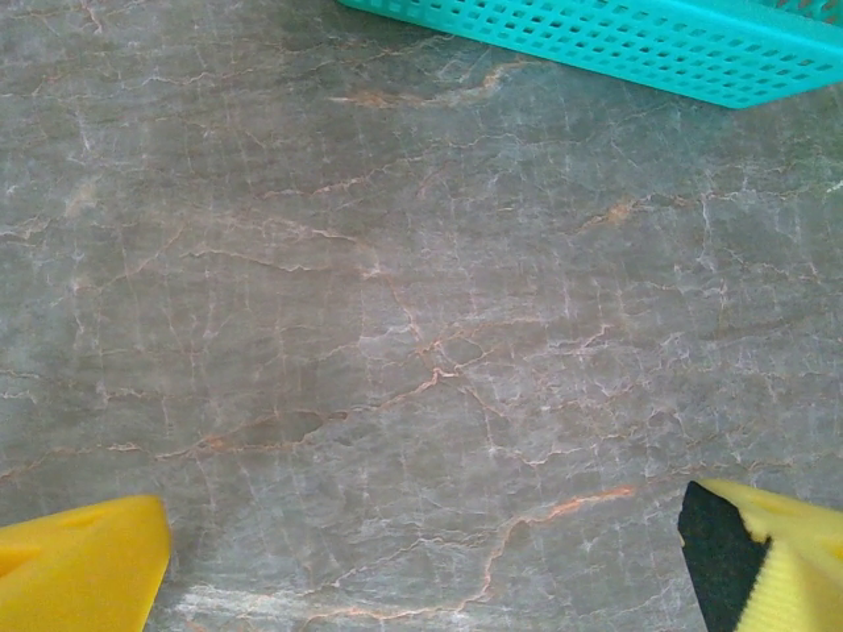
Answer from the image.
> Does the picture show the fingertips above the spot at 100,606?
yes
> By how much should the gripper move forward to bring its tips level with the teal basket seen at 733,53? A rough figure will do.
23 centimetres
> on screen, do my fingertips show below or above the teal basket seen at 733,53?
below
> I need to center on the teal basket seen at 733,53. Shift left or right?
right
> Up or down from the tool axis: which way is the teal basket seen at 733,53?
up
